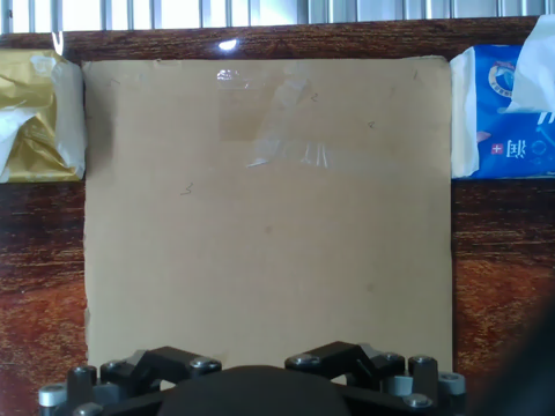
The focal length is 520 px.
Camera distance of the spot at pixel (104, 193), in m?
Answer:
0.406
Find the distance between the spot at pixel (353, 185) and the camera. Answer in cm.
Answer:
41.3
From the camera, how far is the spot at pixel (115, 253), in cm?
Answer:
40.7
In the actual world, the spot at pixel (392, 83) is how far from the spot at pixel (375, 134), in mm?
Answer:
42
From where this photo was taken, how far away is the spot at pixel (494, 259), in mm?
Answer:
426
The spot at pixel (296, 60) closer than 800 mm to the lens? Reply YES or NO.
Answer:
YES
